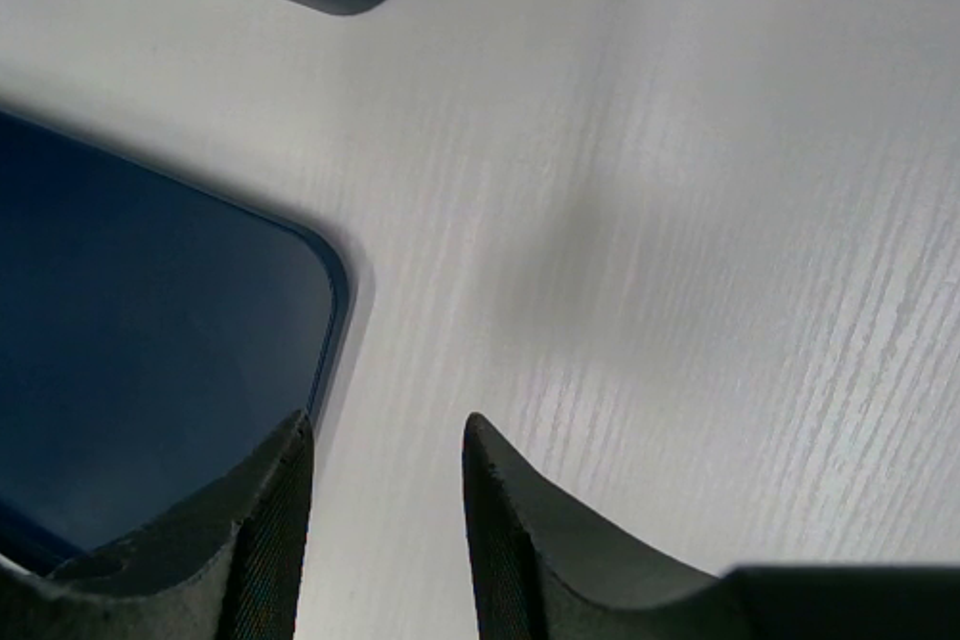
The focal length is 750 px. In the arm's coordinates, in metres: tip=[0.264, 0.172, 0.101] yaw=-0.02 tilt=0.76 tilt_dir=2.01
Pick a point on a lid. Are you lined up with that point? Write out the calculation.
Lid: pixel (117, 326)
Where the gripper would land if lowered vertically: (499, 346)
Offset right in the picture: about -0.146 m
Offset up in the picture: about -0.006 m (measured in the arm's xy plane; from this camera angle, the point appears above the landing spot)
Picture right, in the arm's axes = (cos(yaw), sin(yaw)) = (cos(-0.02), sin(-0.02)) = (1.000, -0.020)
Picture up, in the arm's axes = (-sin(yaw), cos(yaw)) = (0.020, 1.000)
Move = offset right * picture right + offset up * picture up = -0.146 * (1.000, -0.020) + (-0.006) * (0.020, 1.000) = (-0.146, -0.003) m
Target = tip + move = (0.264, 0.172) + (-0.146, -0.003) = (0.118, 0.169) m
Length of the move = sqrt((-0.146)^2 + (-0.003)^2) = 0.146 m
Lined up (within 0.02 m)? 0.146 >= 0.02, so no
